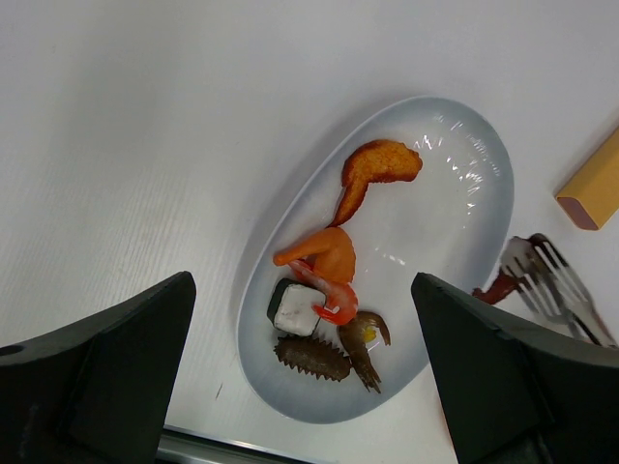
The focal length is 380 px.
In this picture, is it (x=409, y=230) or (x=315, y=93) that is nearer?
(x=315, y=93)

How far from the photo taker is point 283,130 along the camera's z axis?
32.8cm

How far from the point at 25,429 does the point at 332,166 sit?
0.937 ft

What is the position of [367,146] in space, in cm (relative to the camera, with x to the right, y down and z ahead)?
(4.8, -7.7, 32.4)

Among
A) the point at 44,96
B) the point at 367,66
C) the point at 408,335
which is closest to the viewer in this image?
the point at 44,96

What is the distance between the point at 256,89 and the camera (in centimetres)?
32.0

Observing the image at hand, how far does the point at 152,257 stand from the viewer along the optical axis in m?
0.317

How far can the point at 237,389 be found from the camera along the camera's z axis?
0.344m

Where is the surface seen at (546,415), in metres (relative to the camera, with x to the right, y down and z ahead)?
(0.044, 0.033, 0.069)

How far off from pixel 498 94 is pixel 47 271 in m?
0.438

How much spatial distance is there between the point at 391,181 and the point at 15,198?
1.003ft

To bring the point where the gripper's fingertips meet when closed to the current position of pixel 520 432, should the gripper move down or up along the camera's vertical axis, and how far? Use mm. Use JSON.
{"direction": "down", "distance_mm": 22}

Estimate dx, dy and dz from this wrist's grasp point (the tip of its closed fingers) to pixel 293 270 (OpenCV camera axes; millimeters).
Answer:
(-13, 11, 180)

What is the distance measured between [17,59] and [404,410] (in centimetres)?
45.7

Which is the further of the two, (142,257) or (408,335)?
(408,335)

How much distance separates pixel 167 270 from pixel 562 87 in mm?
427

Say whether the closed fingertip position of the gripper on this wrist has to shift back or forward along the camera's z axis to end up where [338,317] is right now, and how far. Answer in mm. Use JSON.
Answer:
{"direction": "forward", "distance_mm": 174}

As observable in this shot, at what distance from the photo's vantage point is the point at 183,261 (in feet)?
1.059

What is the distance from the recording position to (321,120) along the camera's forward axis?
0.334 m

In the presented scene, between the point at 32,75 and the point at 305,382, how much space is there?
332mm

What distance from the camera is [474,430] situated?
99mm

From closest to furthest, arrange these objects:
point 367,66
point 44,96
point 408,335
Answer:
1. point 44,96
2. point 367,66
3. point 408,335

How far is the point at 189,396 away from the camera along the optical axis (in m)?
0.337

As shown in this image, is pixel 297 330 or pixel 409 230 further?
pixel 409 230

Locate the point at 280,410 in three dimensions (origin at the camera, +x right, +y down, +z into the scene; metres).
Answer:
(-0.026, 0.150, 0.321)

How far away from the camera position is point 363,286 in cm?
35.4

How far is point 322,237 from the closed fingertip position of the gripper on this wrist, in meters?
0.174
